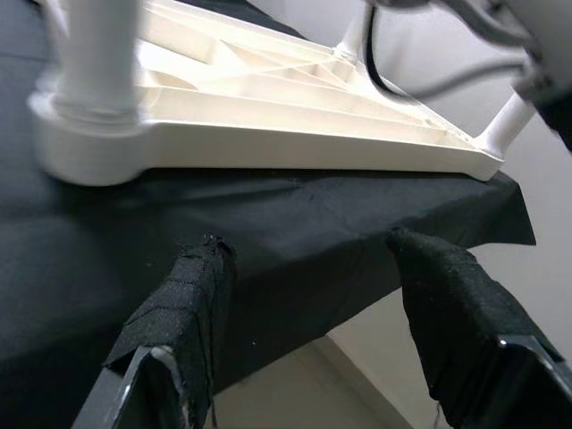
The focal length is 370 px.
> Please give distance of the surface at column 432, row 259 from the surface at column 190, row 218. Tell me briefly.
Around 5.6 inches, point to point.
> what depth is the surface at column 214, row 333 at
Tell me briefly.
About 3.1 inches from the camera.
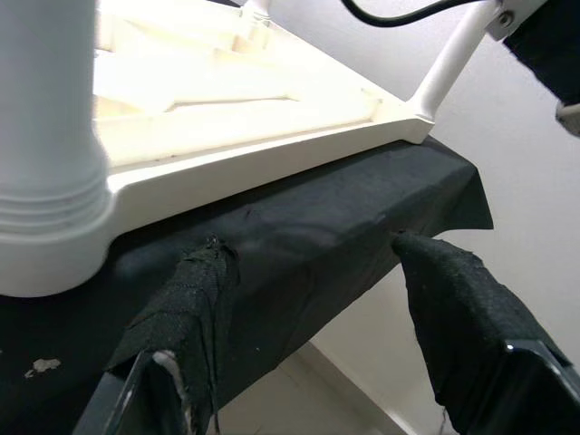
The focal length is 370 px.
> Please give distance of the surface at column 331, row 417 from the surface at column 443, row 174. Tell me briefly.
Around 27.2 inches, point to point.
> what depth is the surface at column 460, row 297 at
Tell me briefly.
About 2.8 inches from the camera.
